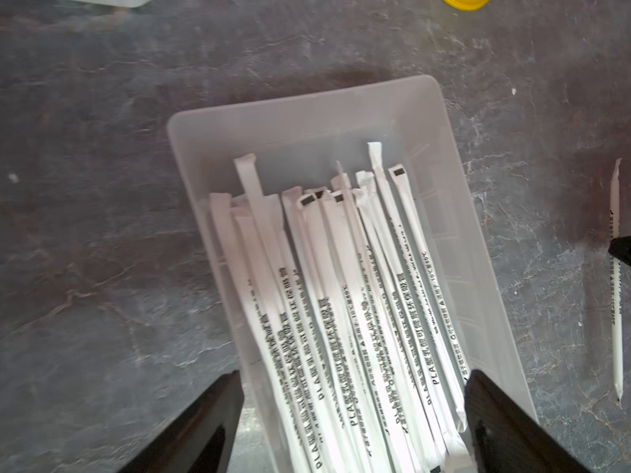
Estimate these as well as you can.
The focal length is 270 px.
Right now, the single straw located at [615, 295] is 14.9 in from the gripper tips.
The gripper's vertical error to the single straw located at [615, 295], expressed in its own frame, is 4.4 in down.
